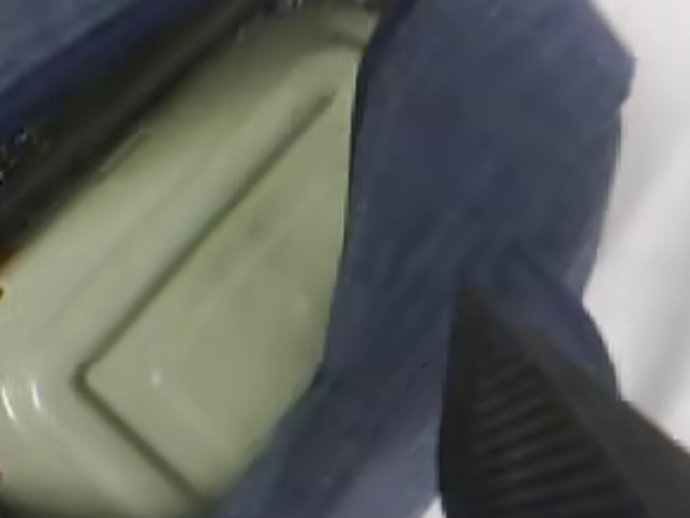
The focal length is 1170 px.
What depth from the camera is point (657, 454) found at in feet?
0.304

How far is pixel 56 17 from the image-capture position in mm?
193

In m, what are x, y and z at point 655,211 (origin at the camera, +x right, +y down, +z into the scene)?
(0.095, -0.015, 0.374)

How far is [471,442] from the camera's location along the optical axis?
0.112 meters

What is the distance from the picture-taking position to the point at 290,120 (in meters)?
0.259

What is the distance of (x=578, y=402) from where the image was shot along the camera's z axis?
3.88 inches

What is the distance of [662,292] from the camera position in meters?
0.368

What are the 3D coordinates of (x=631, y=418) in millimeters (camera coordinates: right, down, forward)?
(22, 12, 98)

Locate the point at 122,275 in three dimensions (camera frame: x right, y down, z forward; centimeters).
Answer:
(-4.8, 0.4, 25.3)

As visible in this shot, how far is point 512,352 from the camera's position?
10.6 cm

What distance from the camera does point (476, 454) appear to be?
0.112 metres

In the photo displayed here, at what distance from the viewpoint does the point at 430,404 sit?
0.676 ft
